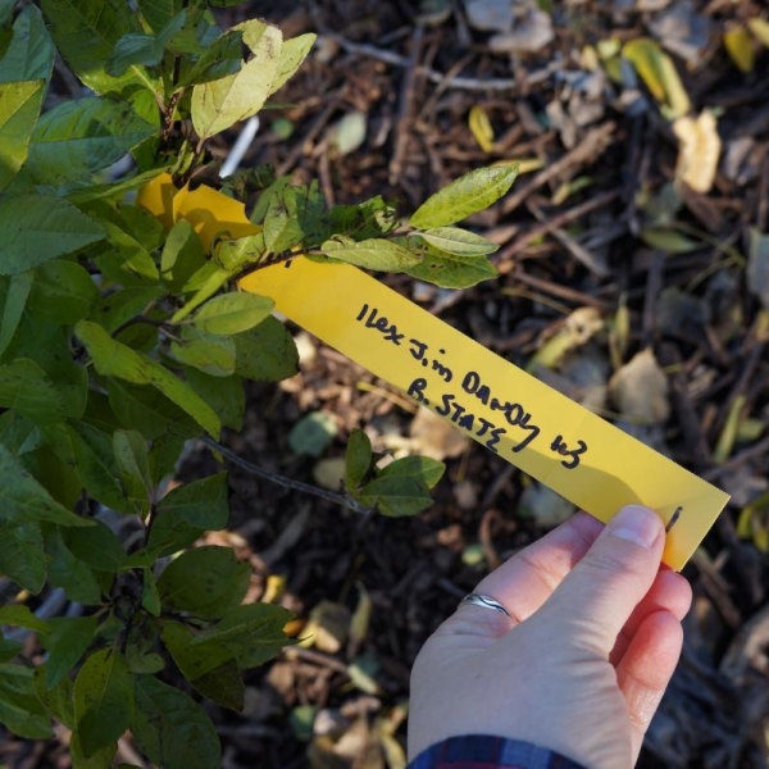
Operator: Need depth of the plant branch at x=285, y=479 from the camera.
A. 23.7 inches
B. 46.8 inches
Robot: A.
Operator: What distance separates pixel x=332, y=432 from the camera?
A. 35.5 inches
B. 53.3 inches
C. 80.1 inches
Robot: A.
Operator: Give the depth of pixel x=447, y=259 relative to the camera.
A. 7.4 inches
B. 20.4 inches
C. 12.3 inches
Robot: B.
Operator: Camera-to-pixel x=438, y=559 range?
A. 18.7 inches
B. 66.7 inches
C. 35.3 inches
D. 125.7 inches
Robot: C.
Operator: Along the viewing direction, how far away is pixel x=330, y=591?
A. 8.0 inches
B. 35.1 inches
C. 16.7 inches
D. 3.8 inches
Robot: B.
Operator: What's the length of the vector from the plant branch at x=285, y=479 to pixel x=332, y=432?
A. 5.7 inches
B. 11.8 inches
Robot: B.
